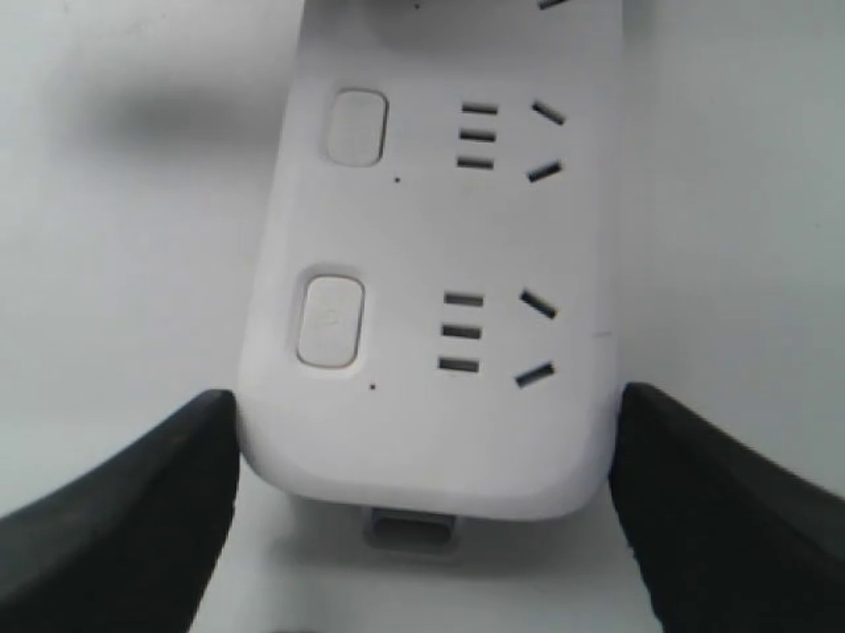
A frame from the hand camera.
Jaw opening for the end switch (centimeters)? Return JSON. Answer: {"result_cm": 1.0}
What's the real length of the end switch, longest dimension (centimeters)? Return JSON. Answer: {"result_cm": 1.5}
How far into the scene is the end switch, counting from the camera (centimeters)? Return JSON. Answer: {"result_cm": 10.8}
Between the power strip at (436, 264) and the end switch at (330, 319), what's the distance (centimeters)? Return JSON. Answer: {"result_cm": 2.0}
